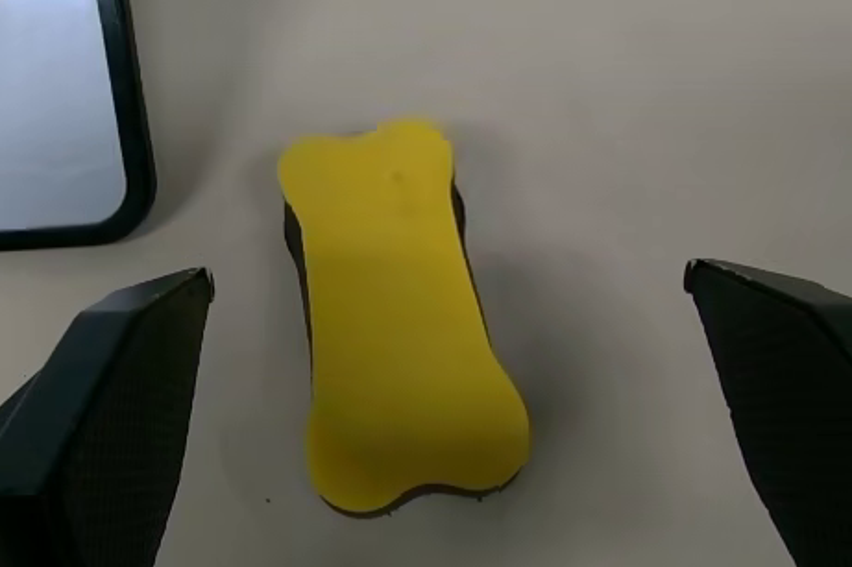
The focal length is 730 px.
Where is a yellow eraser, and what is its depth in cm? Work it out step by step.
Position in the image: (420, 412)
Edge pixels: (362, 134), (426, 491)
Size in pixels = sqrt((426 - 362)**2 + (491 - 134)**2) = 363 px
Real size ~ 6.3 cm
Distance from the camera = focal length * real size / size in pixels = 730 * 6.3 / 363 = 12.7 cm
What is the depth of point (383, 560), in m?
0.123
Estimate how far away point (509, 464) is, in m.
0.113
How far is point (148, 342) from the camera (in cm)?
7.8
